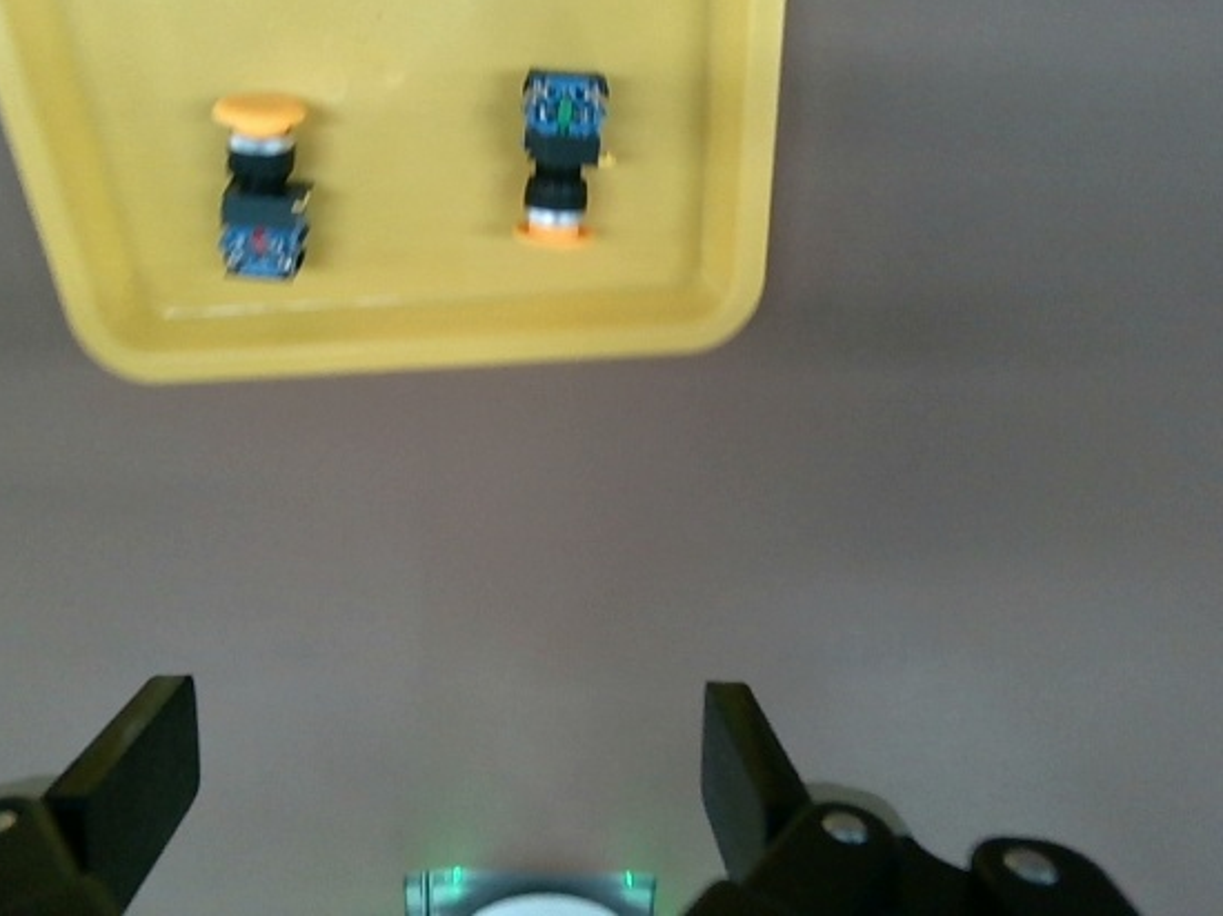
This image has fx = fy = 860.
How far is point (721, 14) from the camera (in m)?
0.373
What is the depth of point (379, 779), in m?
0.611
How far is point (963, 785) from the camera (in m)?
0.619
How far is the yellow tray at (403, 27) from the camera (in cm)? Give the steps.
True span ~ 33.7 cm
Edges: (1, 115), (777, 115)
Apparent span = 777 - 1 = 776 px
Distance = focal length * true span / apparent span = 860 * 33.7 / 776 = 37.3 cm
